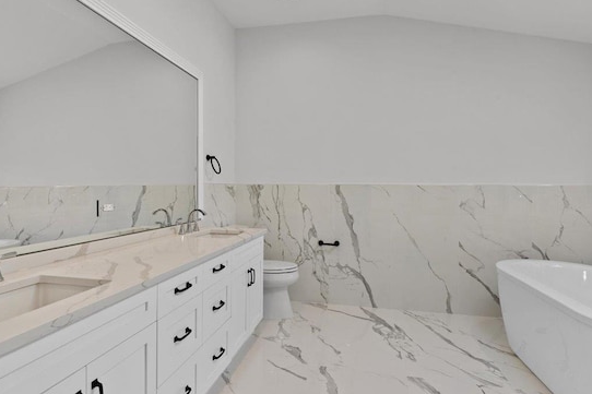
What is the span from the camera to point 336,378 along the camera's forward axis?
2.33m

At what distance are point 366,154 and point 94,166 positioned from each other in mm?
2430

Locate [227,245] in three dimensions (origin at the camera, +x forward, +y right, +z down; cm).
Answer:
(224, -42, 29)

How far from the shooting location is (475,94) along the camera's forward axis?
3394 millimetres

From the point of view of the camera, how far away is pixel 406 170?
3.53m

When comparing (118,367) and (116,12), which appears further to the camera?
(116,12)

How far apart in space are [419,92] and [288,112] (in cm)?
127

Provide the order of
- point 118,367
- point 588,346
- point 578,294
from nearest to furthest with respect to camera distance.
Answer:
point 118,367 → point 588,346 → point 578,294

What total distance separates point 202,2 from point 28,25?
5.95ft

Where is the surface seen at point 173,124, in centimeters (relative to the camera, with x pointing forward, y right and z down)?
(267, -90, -53)

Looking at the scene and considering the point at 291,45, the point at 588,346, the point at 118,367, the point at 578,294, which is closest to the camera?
the point at 118,367

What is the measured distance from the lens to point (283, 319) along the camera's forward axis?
328 centimetres

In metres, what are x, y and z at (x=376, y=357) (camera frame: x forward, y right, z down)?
(2.61, 0.56, 1.12)

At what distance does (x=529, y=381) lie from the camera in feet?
7.66

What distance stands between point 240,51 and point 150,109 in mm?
1724

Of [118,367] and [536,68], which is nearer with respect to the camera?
[118,367]

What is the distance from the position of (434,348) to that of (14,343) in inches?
104

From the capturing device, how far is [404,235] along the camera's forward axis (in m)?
3.54

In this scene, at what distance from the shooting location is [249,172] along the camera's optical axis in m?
3.82

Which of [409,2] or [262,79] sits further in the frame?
[262,79]

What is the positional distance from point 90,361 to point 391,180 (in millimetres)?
2966

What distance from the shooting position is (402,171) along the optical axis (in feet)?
11.6

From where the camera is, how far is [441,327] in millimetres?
3155
